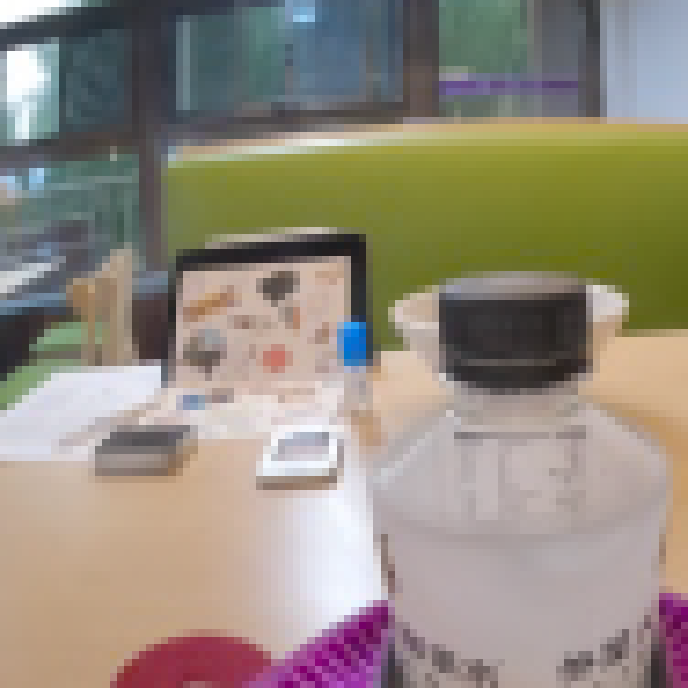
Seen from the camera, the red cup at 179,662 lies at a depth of 28cm.
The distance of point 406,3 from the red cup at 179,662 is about 290cm.
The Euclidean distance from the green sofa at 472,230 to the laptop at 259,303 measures 60cm.
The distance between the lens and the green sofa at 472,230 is 120cm.
